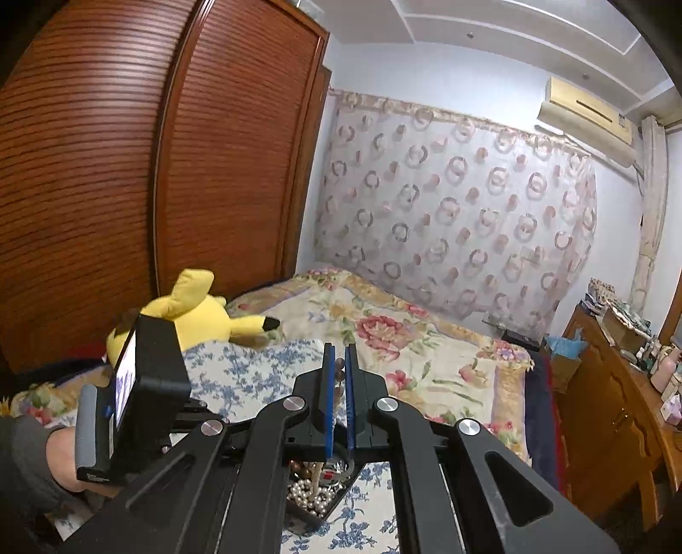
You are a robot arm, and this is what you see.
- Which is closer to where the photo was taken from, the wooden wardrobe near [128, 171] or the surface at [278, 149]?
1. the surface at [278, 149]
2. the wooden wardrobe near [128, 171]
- 2
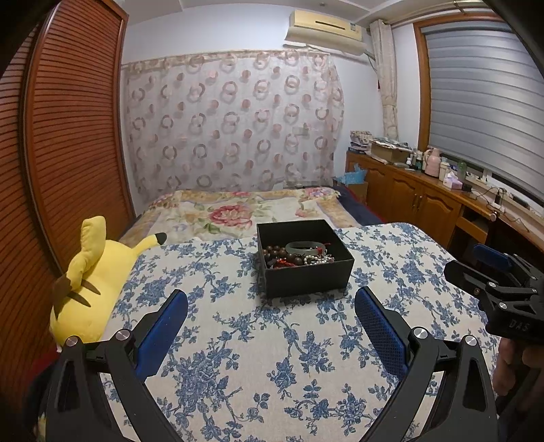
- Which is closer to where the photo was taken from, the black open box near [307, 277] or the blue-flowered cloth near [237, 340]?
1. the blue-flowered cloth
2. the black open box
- 1
